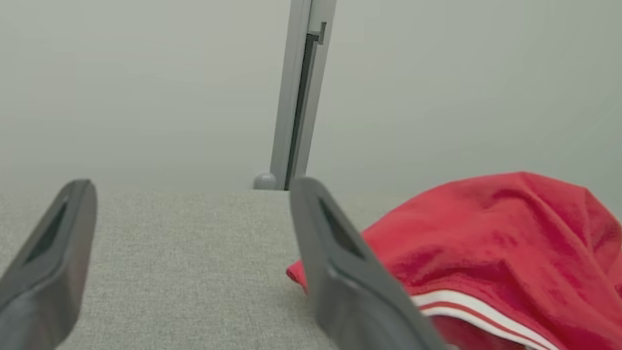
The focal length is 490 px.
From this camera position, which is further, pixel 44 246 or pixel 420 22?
pixel 420 22

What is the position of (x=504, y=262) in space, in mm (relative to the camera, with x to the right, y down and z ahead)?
(98, 45, 279)

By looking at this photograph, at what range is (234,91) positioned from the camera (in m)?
0.788

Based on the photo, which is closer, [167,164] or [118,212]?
[118,212]

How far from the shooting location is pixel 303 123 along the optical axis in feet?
2.771

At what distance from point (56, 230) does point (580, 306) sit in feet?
0.874

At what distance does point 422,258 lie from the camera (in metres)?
0.293

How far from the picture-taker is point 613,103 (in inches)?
36.59

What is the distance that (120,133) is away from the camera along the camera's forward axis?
0.772m

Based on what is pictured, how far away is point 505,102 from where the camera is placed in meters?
0.892

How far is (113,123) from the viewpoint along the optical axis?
76.3 centimetres

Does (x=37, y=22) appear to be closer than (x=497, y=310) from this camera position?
No

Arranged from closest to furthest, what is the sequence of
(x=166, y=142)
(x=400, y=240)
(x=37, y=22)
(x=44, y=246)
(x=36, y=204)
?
(x=44, y=246), (x=400, y=240), (x=36, y=204), (x=37, y=22), (x=166, y=142)

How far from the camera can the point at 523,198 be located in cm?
31.1

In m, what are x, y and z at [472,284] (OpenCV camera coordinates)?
(0.083, 0.057, 0.281)

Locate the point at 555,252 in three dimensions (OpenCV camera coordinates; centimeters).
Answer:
(13.0, 4.2, 29.7)

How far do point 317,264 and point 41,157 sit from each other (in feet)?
2.662

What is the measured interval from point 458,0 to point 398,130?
22.1 cm

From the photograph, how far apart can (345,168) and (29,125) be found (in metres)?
0.544

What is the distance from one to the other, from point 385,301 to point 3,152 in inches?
33.28

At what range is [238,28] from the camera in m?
0.747

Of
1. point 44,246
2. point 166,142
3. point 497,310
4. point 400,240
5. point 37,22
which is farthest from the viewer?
point 166,142
